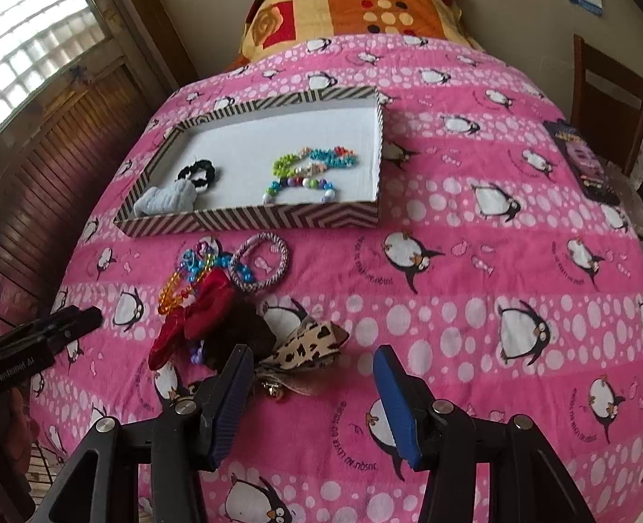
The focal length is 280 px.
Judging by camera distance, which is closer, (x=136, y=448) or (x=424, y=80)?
(x=136, y=448)

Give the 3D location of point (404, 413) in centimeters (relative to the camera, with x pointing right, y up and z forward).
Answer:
(2.6, -4.5, 7.5)

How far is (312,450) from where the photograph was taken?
0.536ft

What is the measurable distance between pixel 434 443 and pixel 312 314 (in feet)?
0.535

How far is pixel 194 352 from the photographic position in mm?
212

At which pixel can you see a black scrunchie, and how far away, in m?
(197, 169), 0.355 m

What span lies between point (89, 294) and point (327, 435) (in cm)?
35.1

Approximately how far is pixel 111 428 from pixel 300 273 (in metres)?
0.196

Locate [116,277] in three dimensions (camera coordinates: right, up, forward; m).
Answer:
(-0.258, -0.016, 0.292)

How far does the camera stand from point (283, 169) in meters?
0.306

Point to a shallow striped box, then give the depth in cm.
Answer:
(287, 220), 25.5 cm

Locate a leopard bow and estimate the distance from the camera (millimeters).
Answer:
(310, 344), 171 millimeters

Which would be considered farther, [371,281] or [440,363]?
[371,281]

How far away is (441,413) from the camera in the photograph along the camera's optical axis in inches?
2.75

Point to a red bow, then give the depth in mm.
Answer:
(195,321), 177 mm

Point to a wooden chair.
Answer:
[605,86]

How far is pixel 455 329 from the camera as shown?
0.621ft

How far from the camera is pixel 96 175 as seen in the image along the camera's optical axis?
19.91 inches

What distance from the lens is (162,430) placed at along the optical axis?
59mm

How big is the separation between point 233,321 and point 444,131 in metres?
0.326

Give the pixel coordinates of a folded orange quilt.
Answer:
(352, 3)

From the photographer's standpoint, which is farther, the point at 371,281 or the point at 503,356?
the point at 371,281

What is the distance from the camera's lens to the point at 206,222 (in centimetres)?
27.2
